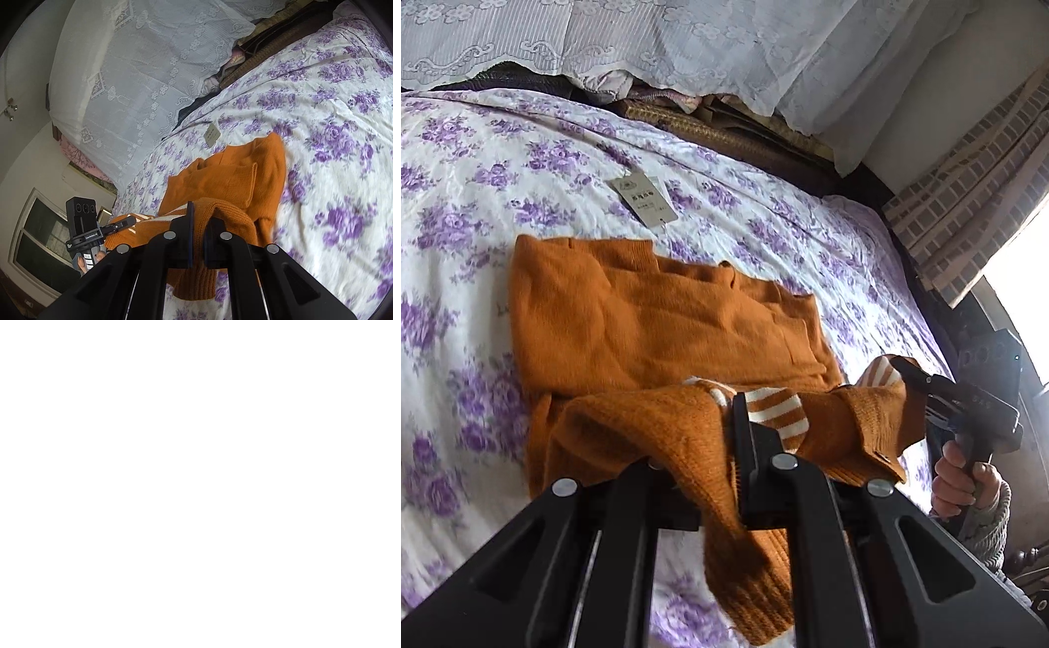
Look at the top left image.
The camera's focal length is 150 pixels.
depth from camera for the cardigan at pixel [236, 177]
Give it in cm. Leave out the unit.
22.3

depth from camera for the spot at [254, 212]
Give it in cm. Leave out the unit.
16.0

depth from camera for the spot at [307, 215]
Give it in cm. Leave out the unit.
11.8

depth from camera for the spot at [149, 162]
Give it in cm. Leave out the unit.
77.9

